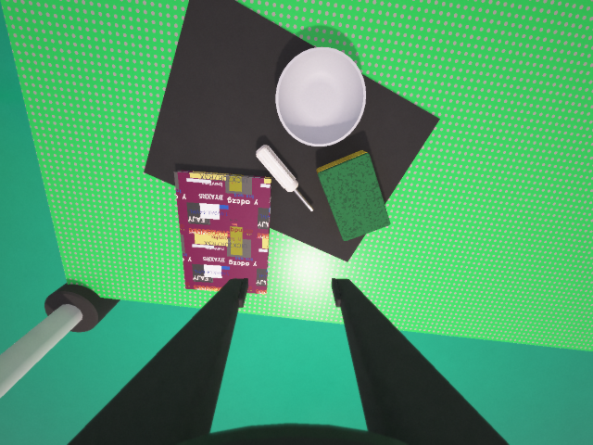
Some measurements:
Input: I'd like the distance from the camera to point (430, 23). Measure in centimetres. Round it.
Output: 31 cm
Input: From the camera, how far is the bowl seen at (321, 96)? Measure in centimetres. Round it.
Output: 34 cm
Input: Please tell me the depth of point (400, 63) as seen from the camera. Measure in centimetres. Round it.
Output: 33 cm
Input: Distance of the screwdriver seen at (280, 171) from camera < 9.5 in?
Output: no
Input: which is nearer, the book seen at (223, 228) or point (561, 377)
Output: the book seen at (223, 228)
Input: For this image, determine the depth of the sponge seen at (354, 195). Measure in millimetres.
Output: 357 mm
